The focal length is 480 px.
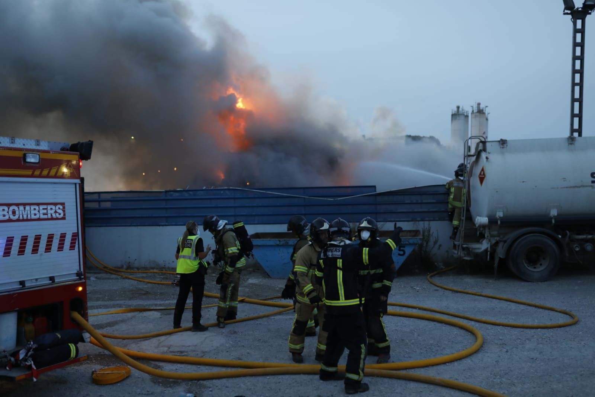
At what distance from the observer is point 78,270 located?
4.96 m

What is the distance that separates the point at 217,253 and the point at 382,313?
317cm

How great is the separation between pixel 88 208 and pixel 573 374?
11.5 meters

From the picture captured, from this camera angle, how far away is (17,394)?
4738 mm

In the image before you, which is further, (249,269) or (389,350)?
(249,269)

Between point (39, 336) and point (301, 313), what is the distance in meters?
2.66

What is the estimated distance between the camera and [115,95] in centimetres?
1777

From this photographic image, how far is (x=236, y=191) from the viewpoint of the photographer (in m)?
12.4

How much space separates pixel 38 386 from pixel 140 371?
3.25 feet

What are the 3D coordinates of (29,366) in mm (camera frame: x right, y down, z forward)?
(-2340, 1466, 4234)

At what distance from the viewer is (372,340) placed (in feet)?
18.7

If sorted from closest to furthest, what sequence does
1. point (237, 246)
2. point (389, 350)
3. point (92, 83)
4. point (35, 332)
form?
1. point (35, 332)
2. point (389, 350)
3. point (237, 246)
4. point (92, 83)

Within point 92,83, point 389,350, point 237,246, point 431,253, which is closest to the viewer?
point 389,350

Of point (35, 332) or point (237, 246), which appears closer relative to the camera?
point (35, 332)

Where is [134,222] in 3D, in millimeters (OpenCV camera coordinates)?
(-4251, 625, 12641)

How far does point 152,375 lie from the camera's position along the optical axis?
17.1 ft

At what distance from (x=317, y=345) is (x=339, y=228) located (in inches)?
62.9

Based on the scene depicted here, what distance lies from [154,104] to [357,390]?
52.3 feet

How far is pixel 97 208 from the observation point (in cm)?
1274

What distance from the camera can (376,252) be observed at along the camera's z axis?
515 centimetres

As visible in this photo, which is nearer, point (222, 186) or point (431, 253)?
point (431, 253)

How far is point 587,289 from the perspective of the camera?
9.17 metres

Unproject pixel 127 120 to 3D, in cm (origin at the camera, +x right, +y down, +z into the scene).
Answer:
(-654, -301, 1864)
